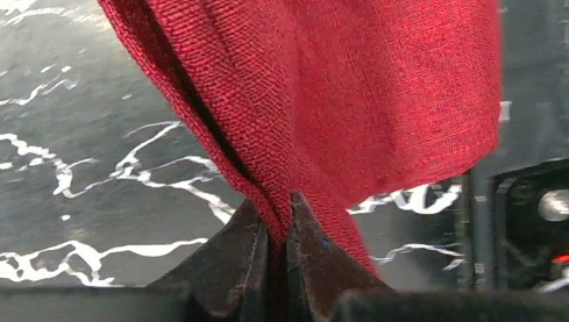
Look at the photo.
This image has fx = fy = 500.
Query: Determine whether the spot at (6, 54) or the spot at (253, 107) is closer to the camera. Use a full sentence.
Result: Of the spot at (6, 54) and the spot at (253, 107), the one in front from the camera's view is the spot at (253, 107).
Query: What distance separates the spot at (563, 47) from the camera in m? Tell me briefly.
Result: The spot at (563, 47) sits 0.267 m from the camera.
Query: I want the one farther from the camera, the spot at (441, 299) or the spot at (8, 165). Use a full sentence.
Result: As for the spot at (441, 299) and the spot at (8, 165), the farther away is the spot at (8, 165).
